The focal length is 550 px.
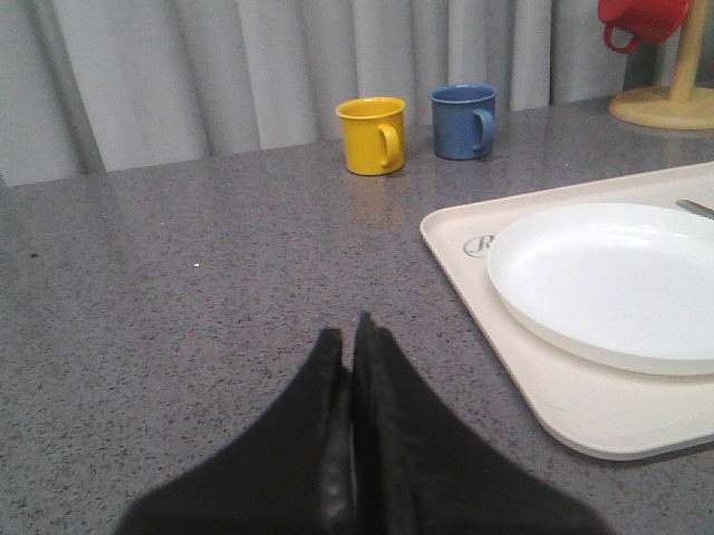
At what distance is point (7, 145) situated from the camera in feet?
2.184

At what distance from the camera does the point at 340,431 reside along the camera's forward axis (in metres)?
0.086

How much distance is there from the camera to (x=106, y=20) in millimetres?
621

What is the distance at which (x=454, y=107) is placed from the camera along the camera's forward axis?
592 millimetres

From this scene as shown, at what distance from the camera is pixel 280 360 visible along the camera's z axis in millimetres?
345

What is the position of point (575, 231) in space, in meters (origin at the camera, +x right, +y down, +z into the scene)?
(0.173, -0.009, 0.439)

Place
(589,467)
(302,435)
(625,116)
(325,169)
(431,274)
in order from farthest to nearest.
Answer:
(625,116) → (325,169) → (431,274) → (589,467) → (302,435)

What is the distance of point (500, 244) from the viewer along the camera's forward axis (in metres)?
0.412

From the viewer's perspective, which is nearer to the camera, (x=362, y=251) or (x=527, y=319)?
(x=527, y=319)

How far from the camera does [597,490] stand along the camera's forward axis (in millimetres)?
248

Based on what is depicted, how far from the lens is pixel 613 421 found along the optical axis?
10.97 inches

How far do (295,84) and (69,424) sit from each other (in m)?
0.491

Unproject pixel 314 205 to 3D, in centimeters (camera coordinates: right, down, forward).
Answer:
(-4.4, -3.8, 55.2)

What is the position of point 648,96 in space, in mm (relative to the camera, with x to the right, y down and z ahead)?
(380, -191, 720)

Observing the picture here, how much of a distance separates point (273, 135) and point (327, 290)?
0.365m

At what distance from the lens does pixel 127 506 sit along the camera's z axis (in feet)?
0.867

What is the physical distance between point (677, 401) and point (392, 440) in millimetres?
271

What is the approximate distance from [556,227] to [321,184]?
0.856ft

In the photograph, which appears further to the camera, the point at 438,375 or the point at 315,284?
the point at 315,284

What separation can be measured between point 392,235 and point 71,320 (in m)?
0.260

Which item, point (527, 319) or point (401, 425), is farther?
point (527, 319)

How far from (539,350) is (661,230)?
0.556ft

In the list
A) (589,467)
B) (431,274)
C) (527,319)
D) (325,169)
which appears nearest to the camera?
(589,467)
